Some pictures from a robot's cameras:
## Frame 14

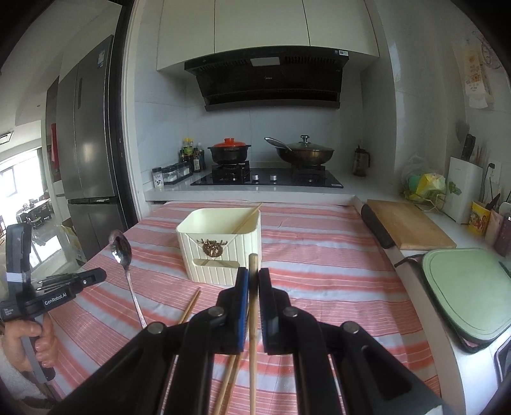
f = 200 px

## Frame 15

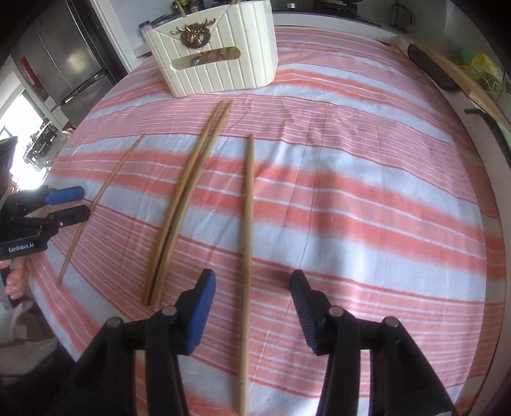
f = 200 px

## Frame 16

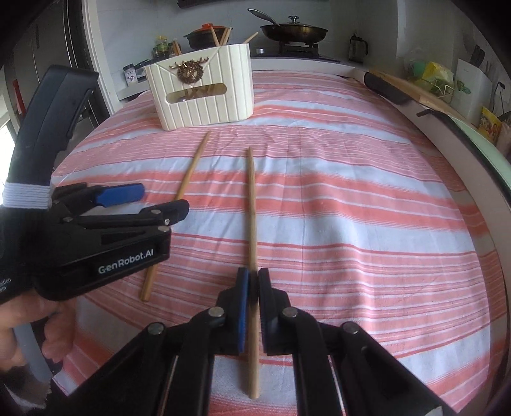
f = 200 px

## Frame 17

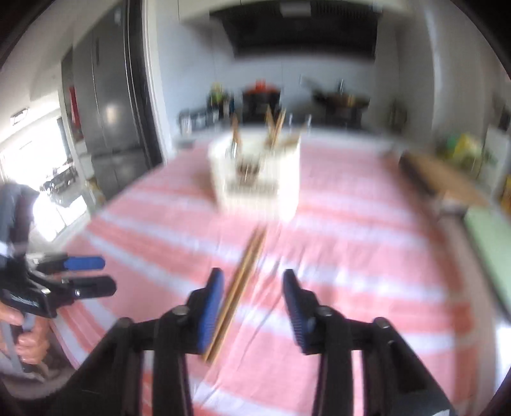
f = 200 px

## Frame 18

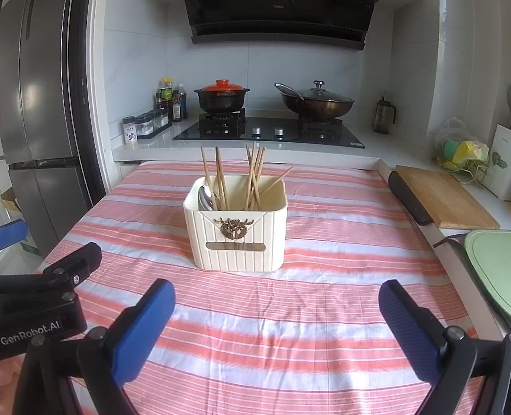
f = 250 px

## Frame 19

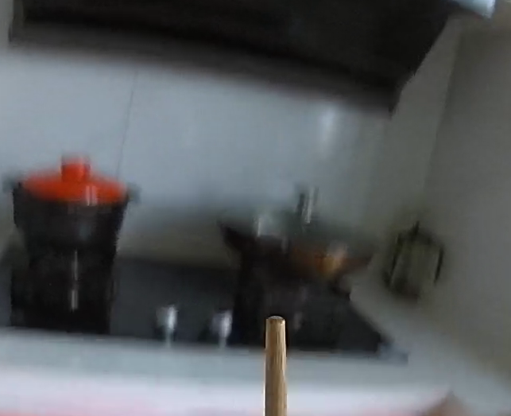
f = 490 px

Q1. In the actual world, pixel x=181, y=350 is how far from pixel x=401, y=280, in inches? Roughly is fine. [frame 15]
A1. 6

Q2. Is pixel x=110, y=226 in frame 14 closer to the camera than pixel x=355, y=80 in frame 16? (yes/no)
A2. no

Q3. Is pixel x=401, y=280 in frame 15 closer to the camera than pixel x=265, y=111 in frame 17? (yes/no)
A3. yes

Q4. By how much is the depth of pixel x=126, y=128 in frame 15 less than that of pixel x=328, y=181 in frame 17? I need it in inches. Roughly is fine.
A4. 8

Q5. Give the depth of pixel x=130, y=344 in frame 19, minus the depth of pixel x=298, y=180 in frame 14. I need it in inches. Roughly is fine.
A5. -11

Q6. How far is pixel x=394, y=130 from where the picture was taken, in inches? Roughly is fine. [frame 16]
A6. 10

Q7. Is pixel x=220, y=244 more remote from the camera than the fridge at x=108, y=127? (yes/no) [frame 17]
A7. no

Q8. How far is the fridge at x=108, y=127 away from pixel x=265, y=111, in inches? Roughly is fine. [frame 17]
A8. 39

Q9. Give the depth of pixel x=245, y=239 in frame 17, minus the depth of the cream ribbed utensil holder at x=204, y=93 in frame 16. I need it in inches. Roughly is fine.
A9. 3

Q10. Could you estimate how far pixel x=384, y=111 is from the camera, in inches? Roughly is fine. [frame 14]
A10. 28

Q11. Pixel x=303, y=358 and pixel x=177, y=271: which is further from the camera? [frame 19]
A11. pixel x=177, y=271

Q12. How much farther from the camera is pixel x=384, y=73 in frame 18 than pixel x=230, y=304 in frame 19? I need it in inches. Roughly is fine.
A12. 7

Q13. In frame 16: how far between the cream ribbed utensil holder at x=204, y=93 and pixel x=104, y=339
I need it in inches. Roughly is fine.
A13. 12

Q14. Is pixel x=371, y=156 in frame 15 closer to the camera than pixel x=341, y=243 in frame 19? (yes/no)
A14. yes

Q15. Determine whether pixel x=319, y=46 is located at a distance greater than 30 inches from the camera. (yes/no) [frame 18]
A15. yes

